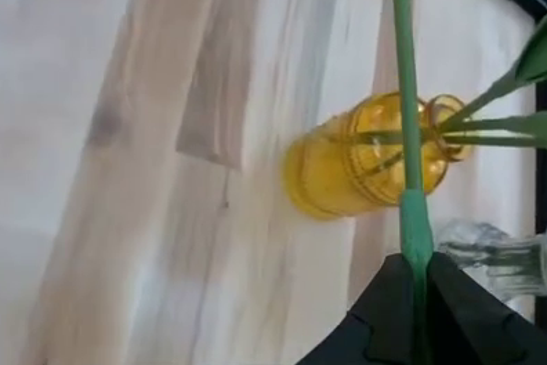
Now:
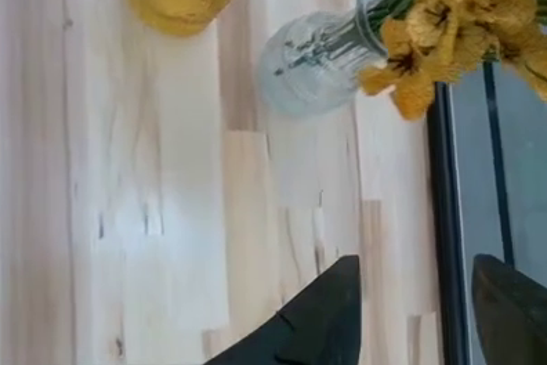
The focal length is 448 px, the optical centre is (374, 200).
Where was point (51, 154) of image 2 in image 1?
[178, 350]
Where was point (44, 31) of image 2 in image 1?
[201, 212]
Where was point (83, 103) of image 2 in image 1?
[221, 291]
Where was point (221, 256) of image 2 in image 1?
out of view
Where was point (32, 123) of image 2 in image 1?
[168, 314]
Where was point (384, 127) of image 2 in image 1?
hidden
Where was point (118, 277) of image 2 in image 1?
out of view
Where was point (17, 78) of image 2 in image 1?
[165, 262]
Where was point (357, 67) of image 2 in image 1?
[516, 290]
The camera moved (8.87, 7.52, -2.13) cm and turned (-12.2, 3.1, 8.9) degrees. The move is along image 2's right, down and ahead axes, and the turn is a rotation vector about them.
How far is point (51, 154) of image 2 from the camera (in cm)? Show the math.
In image 1: (178, 350)
Lens distortion: small
Without the rotation = (178, 350) rotated by (12.2, -3.1, -8.9) degrees = (178, 281)
Parallax in x = 178 - 51 = 127 px
Pixels from centre = 178 - 374 = -196 px
Depth = (focal length * move right - pixels from centre * move ahead) / parallax = (448 * 8.87 - (-196) * (-2.13)) / 127 = (3973.76 - 417.48) / 127 = 3556.28 / 127 = 28.0 cm
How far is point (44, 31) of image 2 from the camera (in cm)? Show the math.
In image 1: (201, 212)
Lens distortion: small
Without the rotation = (201, 212) rotated by (12.2, -3.1, -8.9) degrees = (167, 145)
Parallax in x = 167 - 44 = 123 px
Pixels from centre = 167 - 374 = -207 px
Depth = (focal length * move right - pixels from centre * move ahead) / parallax = (448 * 8.87 - (-207) * (-2.13)) / 123 = (3973.76 - 440.91) / 123 = 3532.85 / 123 = 28.7 cm
